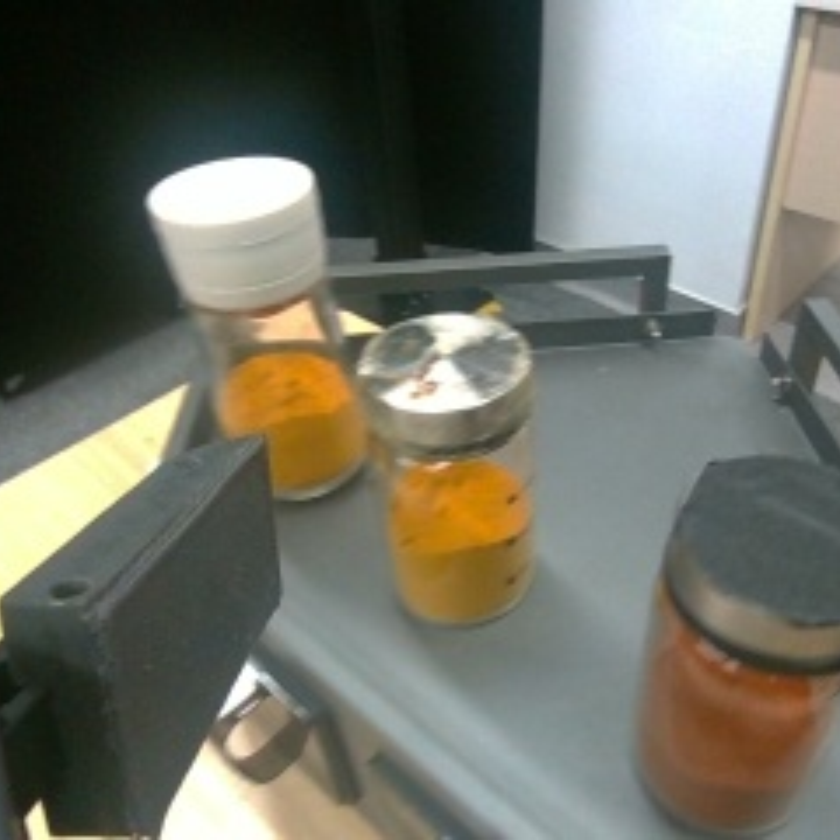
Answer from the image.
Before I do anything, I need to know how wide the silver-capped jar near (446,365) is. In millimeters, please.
49
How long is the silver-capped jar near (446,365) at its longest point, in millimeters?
115
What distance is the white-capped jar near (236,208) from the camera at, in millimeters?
248
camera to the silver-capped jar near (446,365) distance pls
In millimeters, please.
248
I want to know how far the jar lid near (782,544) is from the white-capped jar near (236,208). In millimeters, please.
197
